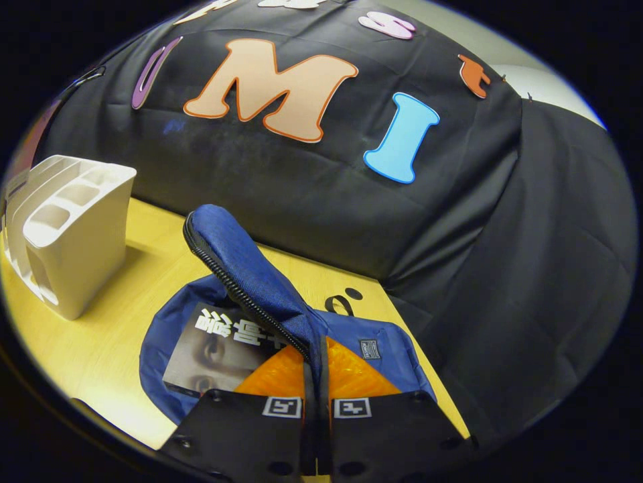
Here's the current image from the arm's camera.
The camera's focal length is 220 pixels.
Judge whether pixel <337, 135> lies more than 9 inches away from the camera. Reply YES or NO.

YES

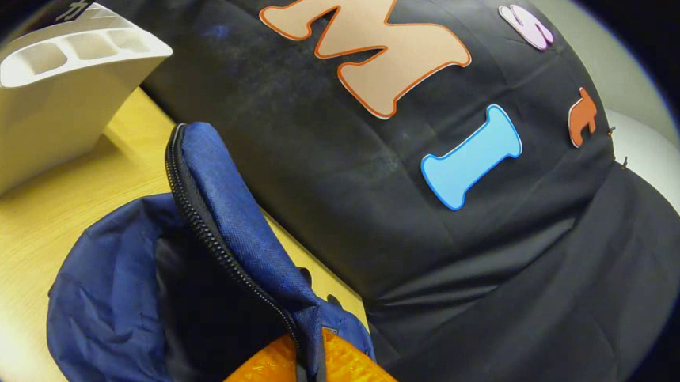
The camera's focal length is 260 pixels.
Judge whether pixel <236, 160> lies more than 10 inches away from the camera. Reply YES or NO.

YES

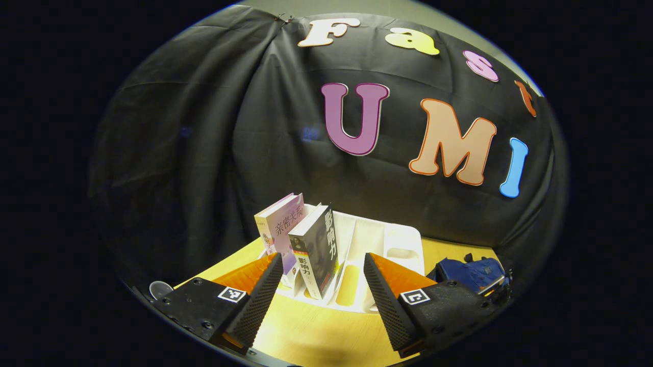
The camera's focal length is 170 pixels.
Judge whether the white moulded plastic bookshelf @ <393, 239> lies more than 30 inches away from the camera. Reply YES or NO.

NO

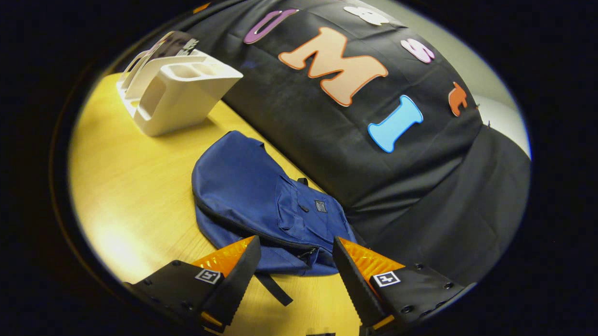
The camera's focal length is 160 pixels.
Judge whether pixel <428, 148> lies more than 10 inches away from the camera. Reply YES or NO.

YES

